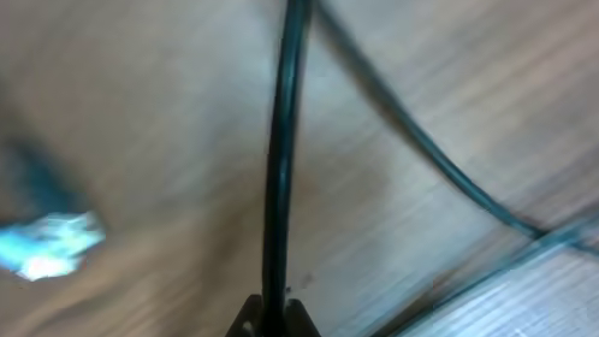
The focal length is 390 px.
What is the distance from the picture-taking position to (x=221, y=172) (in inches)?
5.63

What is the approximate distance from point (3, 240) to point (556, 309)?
21.1 cm

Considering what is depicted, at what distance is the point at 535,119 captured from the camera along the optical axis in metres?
0.139

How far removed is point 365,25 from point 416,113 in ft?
0.117

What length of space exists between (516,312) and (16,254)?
19.2 cm

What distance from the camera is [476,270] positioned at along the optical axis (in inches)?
5.63

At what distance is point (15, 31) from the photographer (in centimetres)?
14.2

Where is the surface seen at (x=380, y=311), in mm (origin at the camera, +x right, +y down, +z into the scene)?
(30, 53, 145)

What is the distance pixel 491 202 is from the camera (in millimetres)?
141

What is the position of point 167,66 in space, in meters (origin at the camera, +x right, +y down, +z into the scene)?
(-0.048, -0.037, 0.141)

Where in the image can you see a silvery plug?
[37,244]

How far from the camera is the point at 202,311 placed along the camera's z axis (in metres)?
0.147

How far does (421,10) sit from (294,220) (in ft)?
0.282

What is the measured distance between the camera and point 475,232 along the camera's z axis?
5.59 inches

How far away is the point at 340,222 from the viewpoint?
0.470ft
